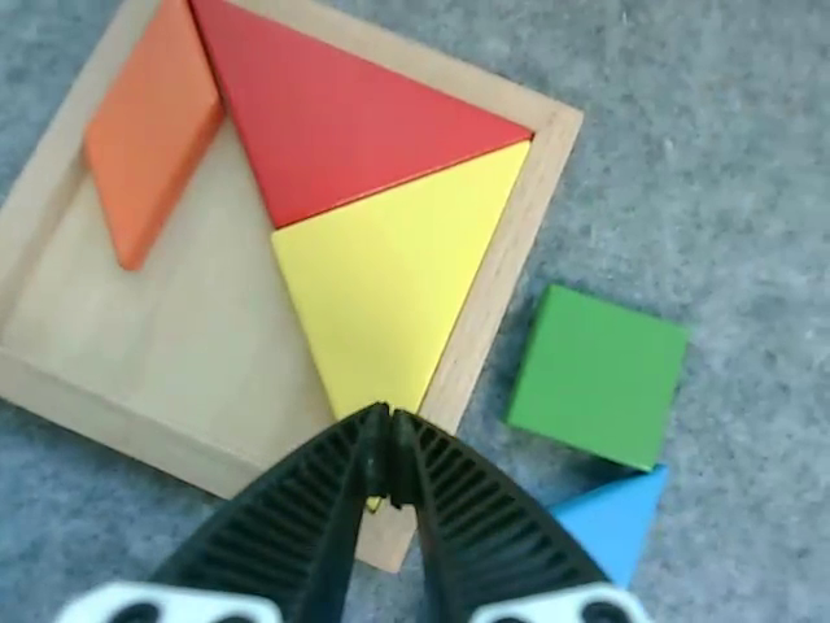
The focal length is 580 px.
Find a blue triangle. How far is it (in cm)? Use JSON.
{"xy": [608, 521], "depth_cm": 13.4}
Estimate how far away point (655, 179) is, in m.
0.158
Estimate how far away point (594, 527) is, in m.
0.134
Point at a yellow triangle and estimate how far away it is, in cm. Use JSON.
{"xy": [383, 278], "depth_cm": 14.0}
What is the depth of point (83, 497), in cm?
13.9
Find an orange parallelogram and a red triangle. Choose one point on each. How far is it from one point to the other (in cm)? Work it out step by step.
Orange parallelogram: pixel (149, 130), depth: about 14.4 cm
Red triangle: pixel (326, 123), depth: about 14.5 cm
Offset across the image: about 4.3 cm
Depth offset = 14.5 - 14.4 = 0.1 cm
Distance = sqrt(offset across the image^2 + depth offset^2) = sqrt(4.3^2 + 0.1^2) = 4.3 cm
